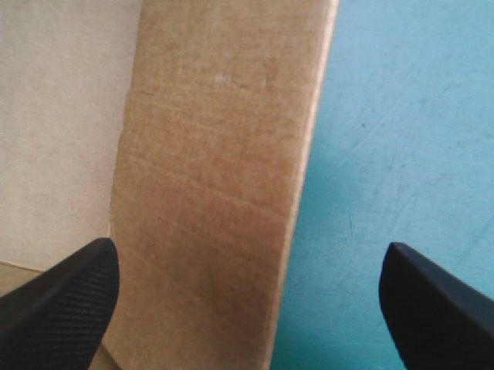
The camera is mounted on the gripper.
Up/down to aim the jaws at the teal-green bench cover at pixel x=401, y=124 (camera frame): Up.
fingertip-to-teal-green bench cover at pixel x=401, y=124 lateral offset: 8.3 cm to the right.
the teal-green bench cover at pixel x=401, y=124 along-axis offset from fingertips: 10.0 cm.
